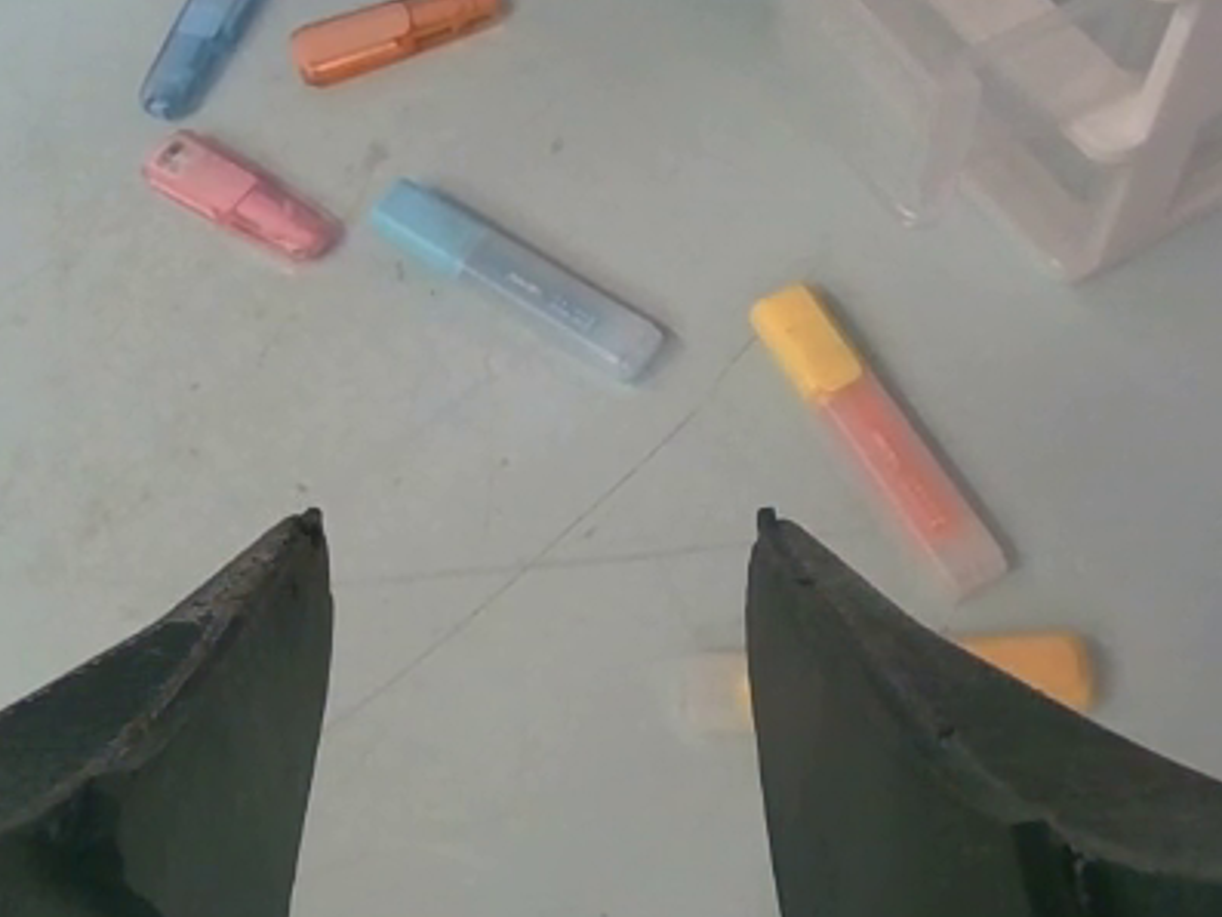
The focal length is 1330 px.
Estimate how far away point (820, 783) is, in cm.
11.1
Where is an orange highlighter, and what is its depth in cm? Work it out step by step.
Position in the image: (832, 380)
Endpoints: (771, 296), (985, 582)
Apparent size = √((985 - 771)² + (582 - 296)²) = 357 px
Real size ≈ 11.4 cm
Depth = focal length × real size / apparent size = 1330 × 11.4 / 357 = 42.5 cm
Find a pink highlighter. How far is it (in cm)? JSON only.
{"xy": [198, 173], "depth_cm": 50.6}
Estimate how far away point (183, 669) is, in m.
0.10
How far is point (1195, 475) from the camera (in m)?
0.41
